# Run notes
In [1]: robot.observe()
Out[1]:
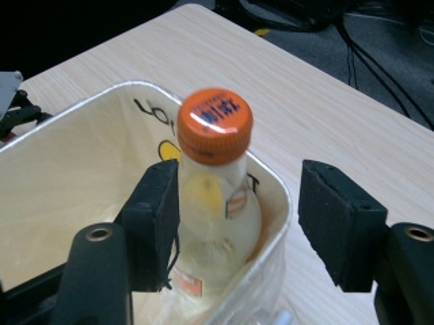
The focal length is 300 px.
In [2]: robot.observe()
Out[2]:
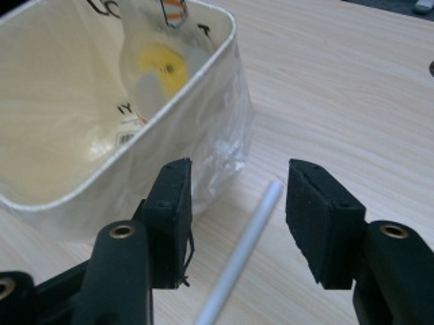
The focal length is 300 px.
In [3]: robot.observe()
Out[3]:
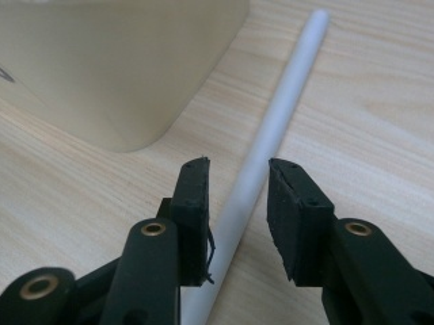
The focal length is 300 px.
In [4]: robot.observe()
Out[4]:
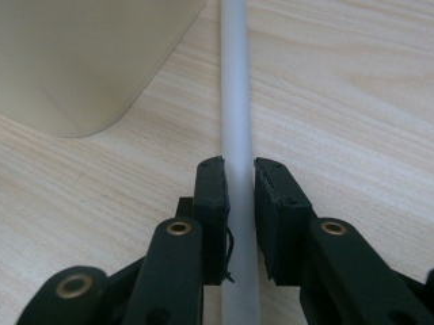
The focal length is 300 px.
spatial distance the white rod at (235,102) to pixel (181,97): 2.7 cm
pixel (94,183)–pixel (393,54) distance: 15.0 cm
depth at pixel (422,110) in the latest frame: 12.9 cm
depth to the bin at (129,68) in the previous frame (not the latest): 10.8 cm
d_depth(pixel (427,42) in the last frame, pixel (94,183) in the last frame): 2.7 cm
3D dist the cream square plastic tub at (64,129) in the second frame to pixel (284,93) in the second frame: 22.9 cm
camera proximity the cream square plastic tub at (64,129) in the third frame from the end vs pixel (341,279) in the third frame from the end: Pixel (341,279) in the third frame from the end
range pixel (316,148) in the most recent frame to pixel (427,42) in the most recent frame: 8.5 cm
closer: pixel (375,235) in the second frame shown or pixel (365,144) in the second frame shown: Pixel (375,235) in the second frame shown
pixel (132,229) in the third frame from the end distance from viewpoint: 6.9 cm
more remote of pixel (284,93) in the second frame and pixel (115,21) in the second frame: Pixel (284,93) in the second frame
